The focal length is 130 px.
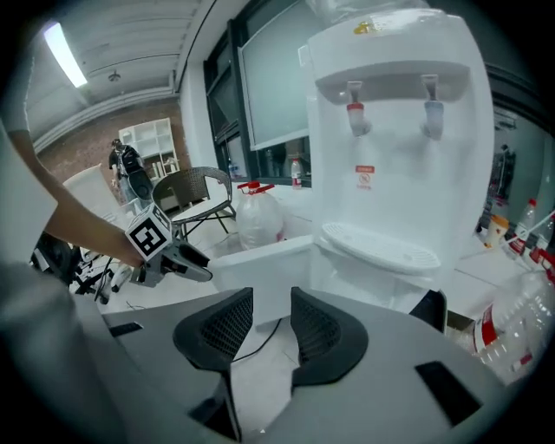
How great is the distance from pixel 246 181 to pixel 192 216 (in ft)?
3.474

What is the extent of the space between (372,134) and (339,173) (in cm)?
9.2

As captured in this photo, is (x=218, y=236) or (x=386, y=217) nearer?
(x=386, y=217)

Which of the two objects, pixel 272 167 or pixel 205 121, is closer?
pixel 272 167

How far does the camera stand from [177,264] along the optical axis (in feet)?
0.712

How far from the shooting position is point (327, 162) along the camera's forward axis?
0.226 meters

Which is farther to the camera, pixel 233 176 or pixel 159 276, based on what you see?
pixel 233 176

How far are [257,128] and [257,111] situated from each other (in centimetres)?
17.2

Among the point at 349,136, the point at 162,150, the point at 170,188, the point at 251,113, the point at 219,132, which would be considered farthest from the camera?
the point at 162,150

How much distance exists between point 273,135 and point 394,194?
1171 millimetres

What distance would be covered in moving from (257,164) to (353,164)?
1.330 meters

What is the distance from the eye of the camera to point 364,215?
0.739 ft

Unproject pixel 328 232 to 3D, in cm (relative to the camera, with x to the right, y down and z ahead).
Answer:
(10.8, 2.3, 26.4)

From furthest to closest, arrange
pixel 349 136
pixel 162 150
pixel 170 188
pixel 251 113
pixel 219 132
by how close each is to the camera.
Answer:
pixel 162 150
pixel 219 132
pixel 251 113
pixel 170 188
pixel 349 136

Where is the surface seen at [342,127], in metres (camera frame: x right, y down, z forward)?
(0.117, -0.168, 0.187)

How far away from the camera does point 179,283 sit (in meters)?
0.726

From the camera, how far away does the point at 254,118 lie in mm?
1104

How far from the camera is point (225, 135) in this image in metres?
1.463

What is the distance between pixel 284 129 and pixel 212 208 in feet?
2.803

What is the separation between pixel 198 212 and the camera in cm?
66.5

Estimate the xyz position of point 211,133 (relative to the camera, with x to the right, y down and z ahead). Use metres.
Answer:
(-1.012, -1.360, 1.670)

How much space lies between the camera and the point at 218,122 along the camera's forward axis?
1.573 m

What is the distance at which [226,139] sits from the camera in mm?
1538
